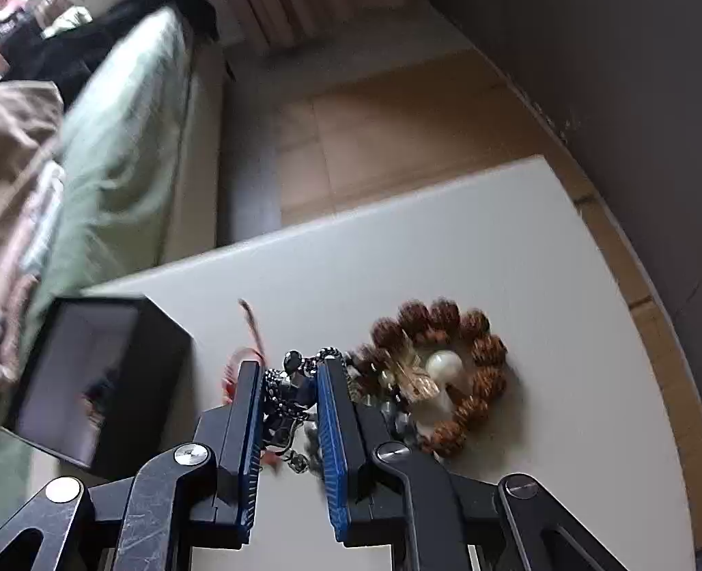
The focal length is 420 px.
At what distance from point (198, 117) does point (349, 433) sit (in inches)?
38.49

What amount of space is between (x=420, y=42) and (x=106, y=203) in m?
1.190

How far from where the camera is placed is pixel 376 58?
49.03 inches

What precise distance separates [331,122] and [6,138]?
0.846 m

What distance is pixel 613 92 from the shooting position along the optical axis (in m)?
0.582

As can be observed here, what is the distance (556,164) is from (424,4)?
98.5cm

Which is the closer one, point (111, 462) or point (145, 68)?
point (111, 462)

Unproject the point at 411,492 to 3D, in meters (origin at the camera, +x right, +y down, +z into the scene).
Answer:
(0.012, 0.038, 0.071)

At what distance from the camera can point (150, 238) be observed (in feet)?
1.877

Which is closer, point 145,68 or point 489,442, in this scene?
point 489,442

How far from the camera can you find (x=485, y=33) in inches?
40.55

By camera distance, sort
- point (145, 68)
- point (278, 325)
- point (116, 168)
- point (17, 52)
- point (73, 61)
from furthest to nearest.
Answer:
point (17, 52) → point (73, 61) → point (145, 68) → point (116, 168) → point (278, 325)

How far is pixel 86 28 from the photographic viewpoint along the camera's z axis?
803 mm

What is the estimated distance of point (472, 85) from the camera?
3.452 feet

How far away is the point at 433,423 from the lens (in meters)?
0.216

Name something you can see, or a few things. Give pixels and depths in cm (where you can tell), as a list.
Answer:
- dark beaded chain [289,399]
- red string bracelet [257,341]
- white table [487,235]: 26.5 cm
- white bead [442,363]: 21.1 cm
- brown bead bracelet [483,345]

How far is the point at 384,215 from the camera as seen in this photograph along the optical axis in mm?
297

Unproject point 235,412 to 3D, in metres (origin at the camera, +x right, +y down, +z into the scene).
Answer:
(-0.026, 0.029, 0.091)
